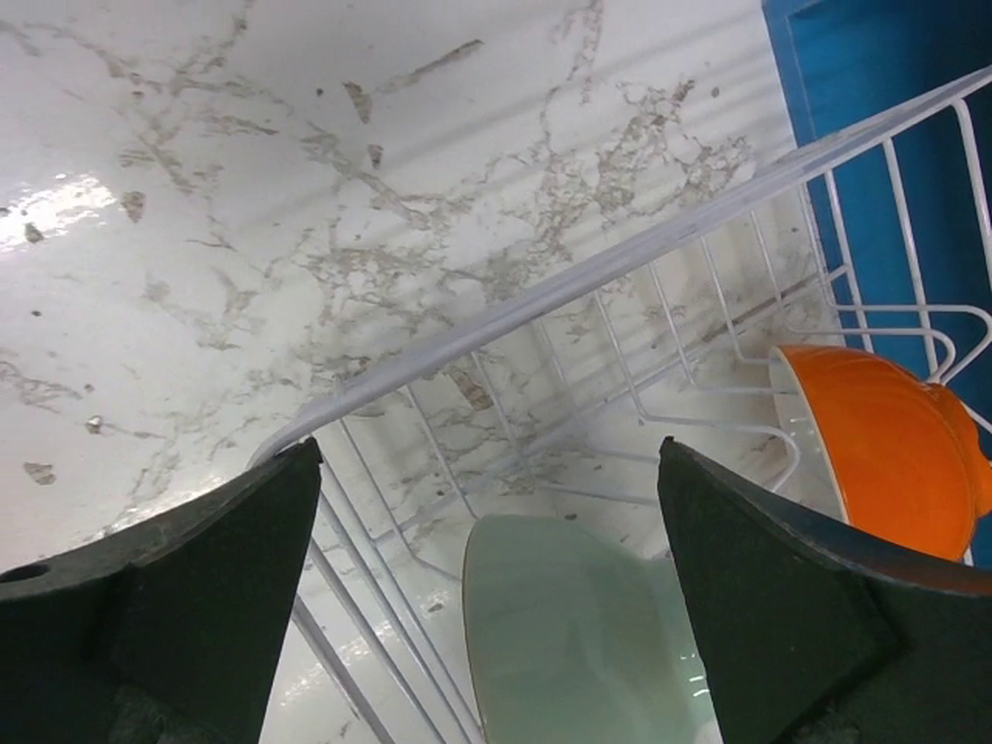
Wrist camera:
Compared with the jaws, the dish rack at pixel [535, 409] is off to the right.
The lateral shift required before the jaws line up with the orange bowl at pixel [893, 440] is 0.148 m to the right.
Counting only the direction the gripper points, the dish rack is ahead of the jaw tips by 0.091 m.
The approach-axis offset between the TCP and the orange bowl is 0.041 m.
